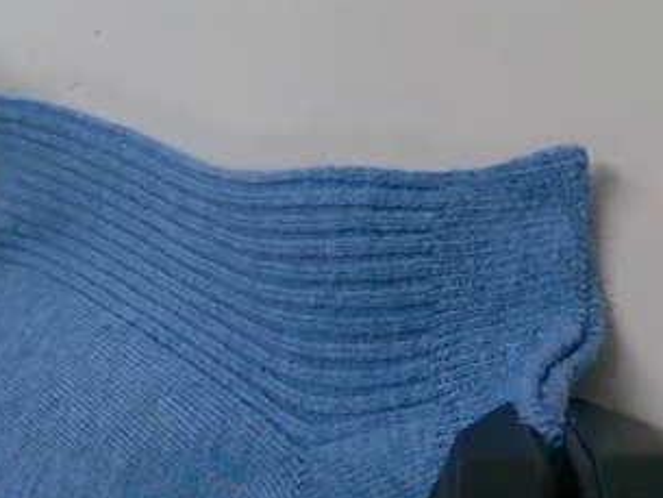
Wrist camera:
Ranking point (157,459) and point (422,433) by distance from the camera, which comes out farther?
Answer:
point (157,459)
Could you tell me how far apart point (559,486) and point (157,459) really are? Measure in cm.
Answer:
6.9
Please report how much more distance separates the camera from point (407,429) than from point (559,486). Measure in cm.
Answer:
2.4
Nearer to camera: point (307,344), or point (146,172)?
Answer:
point (307,344)
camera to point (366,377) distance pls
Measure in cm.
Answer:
11.0
